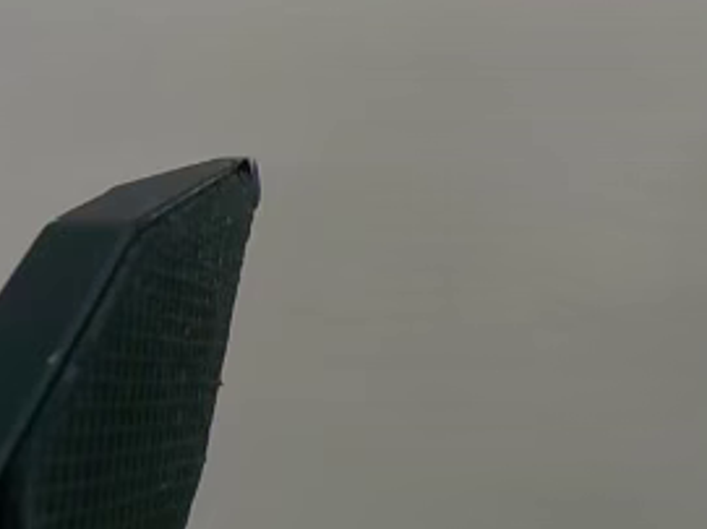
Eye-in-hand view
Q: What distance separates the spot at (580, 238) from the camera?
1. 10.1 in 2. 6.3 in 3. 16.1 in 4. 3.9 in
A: 2
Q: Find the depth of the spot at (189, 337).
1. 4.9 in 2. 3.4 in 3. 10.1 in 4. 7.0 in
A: 2
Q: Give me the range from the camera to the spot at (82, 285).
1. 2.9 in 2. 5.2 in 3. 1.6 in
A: 1
